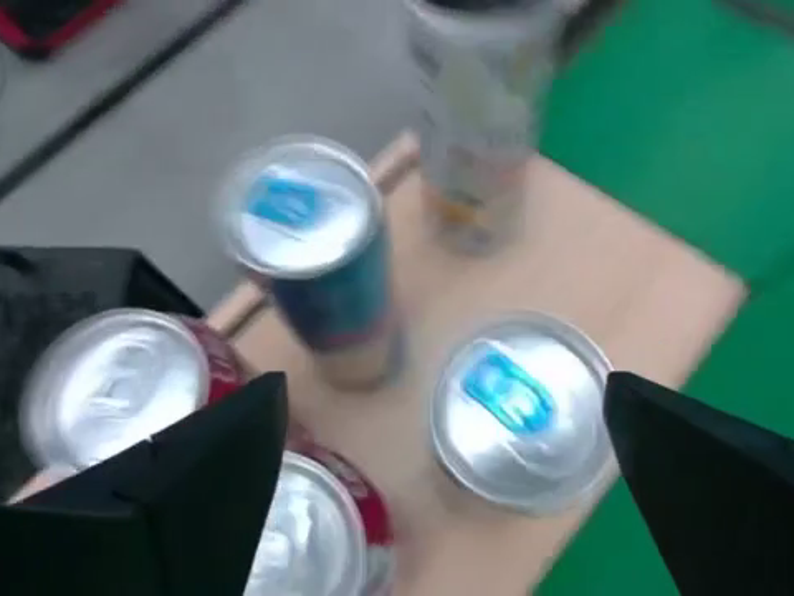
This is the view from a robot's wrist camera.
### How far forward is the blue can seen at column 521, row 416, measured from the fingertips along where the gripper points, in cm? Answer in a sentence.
The forward distance from the fingertips along the approach axis to the blue can seen at column 521, row 416 is 2.3 centimeters.

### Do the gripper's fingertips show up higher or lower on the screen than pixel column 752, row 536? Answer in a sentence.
The gripper's fingertips are higher in the picture.

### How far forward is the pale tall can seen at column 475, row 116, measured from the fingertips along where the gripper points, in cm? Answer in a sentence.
The forward distance from the fingertips along the approach axis to the pale tall can seen at column 475, row 116 is 12.1 centimeters.

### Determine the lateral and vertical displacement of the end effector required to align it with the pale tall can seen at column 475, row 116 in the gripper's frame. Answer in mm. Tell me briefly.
You'd move 19 millimeters right and 53 millimeters up.

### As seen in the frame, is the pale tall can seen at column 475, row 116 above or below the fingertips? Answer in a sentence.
In the frame, the pale tall can seen at column 475, row 116 is above the fingertips.

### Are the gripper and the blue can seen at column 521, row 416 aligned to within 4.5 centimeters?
yes

